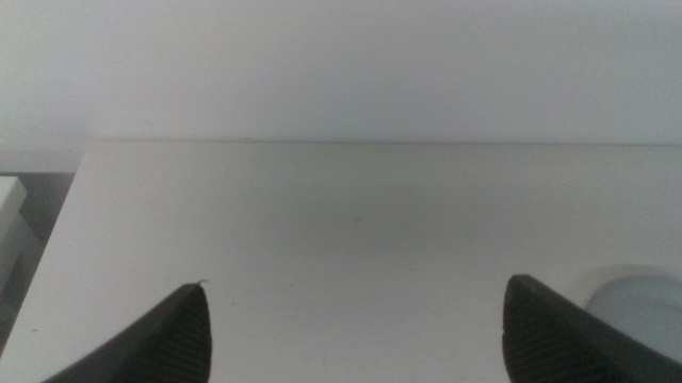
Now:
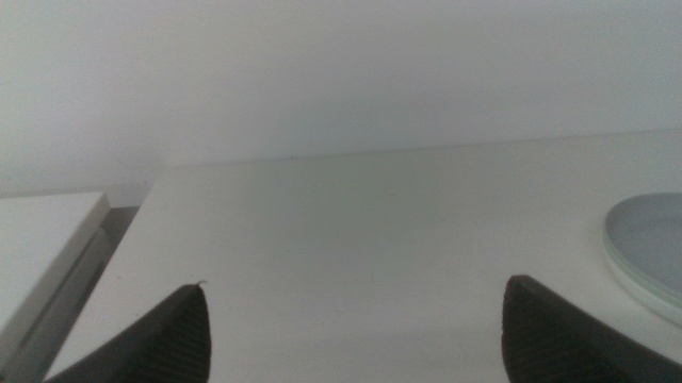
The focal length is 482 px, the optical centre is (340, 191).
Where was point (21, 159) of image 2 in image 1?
out of view
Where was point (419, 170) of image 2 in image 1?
[391, 186]
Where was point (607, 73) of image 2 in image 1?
[612, 96]
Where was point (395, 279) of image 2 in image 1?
[353, 363]
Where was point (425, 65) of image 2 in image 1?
[416, 70]
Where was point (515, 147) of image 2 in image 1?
[496, 160]
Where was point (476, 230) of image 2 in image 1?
[444, 292]
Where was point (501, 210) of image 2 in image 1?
[472, 262]
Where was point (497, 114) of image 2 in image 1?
[485, 124]
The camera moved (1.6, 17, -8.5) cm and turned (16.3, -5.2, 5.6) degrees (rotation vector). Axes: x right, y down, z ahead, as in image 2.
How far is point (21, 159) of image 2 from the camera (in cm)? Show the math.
In image 1: out of view, so can't triangulate
Depth by eye ≈ 63.9 cm
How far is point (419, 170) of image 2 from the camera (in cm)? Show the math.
In image 1: (391, 186)
Lens distortion: small
Corrected for the turn = (391, 186) rotated by (-16.3, 5.2, -5.6) degrees = (445, 320)
Disparity in y = 320 − 170 = 150 px
Pixels from centre = 320 − 191 = 129 px
Depth = (focal length × move down − pixels from centre × move ahead) ÷ disparity = (482 × 17 − 129 × (-8.5)) ÷ 150 = (8194 − (-1096.5)) ÷ 150 = 9290.5 ÷ 150 = 61.9 cm
